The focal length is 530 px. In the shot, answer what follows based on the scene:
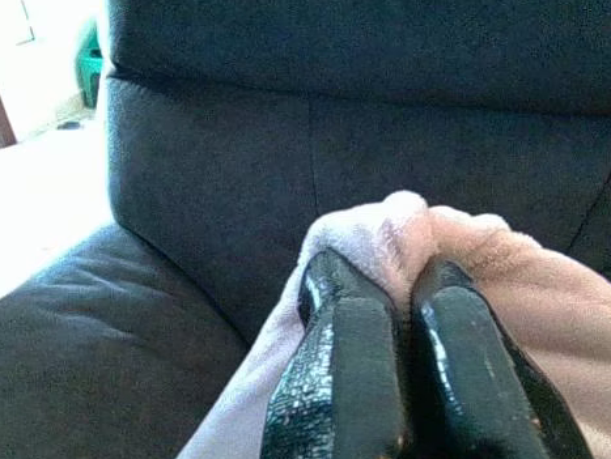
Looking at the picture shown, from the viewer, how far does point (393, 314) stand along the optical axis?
7.1cm

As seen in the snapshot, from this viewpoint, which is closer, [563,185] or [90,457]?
[90,457]

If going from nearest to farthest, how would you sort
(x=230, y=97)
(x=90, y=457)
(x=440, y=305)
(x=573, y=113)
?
(x=440, y=305)
(x=90, y=457)
(x=573, y=113)
(x=230, y=97)

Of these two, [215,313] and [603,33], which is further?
[215,313]

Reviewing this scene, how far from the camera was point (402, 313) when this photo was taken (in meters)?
0.077

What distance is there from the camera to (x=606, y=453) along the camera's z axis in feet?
0.288

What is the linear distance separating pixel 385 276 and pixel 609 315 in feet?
0.178

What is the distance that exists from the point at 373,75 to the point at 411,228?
0.441 metres

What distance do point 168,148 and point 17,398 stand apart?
286 millimetres

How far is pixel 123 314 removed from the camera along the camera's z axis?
1.752ft

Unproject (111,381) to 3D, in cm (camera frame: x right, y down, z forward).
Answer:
(-17.3, 13.6, 47.0)

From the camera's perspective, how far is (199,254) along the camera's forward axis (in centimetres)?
58.6

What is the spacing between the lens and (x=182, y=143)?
1.880 feet

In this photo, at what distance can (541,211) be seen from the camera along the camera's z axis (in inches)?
19.86

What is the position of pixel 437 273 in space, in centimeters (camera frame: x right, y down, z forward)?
(2.2, 0.7, 8.6)

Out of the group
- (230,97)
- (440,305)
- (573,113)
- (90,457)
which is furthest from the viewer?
(230,97)

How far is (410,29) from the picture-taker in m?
0.473

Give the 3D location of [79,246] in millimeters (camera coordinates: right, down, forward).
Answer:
(-268, 20, 631)

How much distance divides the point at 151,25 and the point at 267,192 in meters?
0.207

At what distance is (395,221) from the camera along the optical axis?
0.095 meters

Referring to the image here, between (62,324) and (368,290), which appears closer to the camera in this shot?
(368,290)

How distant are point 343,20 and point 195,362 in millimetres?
365

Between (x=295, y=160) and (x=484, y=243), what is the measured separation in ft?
1.460
